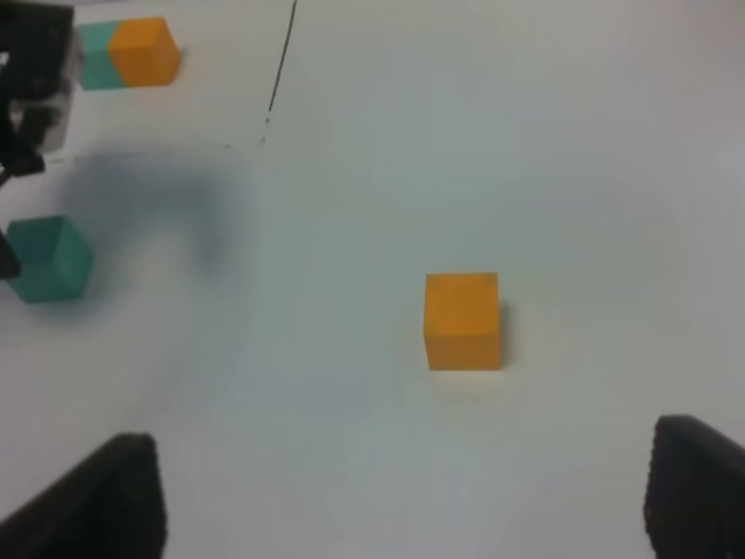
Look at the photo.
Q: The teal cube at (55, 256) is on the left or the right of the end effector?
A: The teal cube at (55, 256) is positioned to the gripper's left.
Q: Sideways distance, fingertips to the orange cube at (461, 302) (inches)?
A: The sideways correction needed to align the end effector with the orange cube at (461, 302) is 2.1 in right.
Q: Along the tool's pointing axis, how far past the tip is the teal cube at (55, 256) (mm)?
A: The approach-axis offset between the TCP and the teal cube at (55, 256) is 327 mm.
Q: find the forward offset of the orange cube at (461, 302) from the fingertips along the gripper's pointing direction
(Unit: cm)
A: Along the tool axis, the orange cube at (461, 302) sits beyond the tool tip by 25.3 cm.
